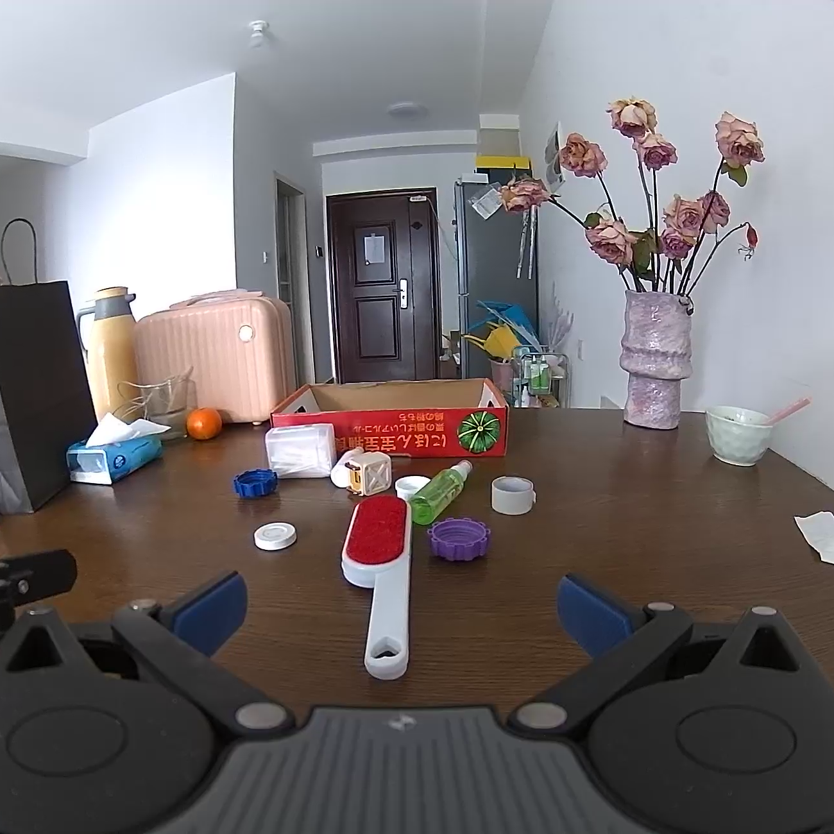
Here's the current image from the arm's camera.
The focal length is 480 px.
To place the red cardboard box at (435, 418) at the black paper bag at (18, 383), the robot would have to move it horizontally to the left in the image.
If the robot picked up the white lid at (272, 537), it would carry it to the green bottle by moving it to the right in the frame.
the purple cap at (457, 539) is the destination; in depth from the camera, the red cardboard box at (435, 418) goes closer
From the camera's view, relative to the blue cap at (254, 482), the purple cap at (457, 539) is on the right.
